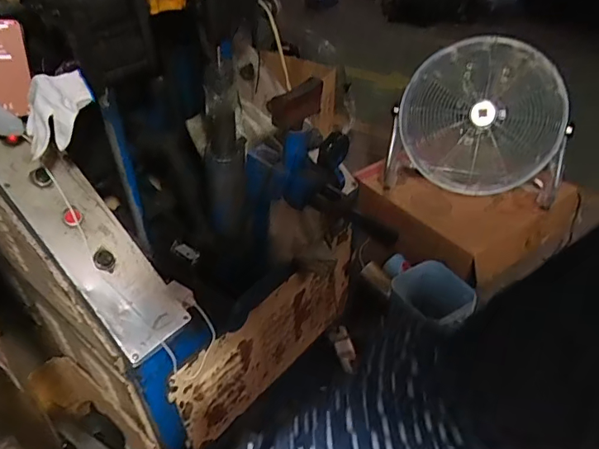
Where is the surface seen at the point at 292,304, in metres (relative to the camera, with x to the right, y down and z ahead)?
(-0.016, 0.181, 1.092)

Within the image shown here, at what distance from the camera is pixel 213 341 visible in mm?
910

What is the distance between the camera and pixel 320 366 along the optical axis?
130.3 cm

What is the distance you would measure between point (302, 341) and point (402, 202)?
2.440 ft

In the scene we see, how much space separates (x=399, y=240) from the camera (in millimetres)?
1806

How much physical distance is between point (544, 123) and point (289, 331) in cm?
114.9

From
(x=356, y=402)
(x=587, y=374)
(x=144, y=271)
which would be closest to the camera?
(x=587, y=374)

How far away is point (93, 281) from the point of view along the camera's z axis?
79.3 cm

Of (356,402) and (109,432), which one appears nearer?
(356,402)

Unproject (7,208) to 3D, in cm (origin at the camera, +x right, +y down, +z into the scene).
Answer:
(-50.9, -2.8, 80.0)

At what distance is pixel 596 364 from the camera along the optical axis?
0.28m

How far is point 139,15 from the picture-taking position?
0.69 metres

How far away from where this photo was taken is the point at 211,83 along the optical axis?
2.520 ft

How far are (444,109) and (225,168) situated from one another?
3.616 ft

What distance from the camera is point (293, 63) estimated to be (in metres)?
1.45

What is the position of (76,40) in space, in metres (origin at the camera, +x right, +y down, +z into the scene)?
(-0.318, -0.263, 0.661)

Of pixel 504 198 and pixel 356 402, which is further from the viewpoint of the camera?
pixel 504 198

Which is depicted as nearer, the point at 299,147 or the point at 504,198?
the point at 299,147

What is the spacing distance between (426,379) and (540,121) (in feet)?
5.25

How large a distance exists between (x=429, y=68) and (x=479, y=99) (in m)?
0.23

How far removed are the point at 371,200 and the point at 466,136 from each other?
388 millimetres

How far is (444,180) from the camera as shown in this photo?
1818mm

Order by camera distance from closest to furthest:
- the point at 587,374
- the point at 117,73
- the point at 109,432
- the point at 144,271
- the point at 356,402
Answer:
1. the point at 587,374
2. the point at 356,402
3. the point at 117,73
4. the point at 144,271
5. the point at 109,432
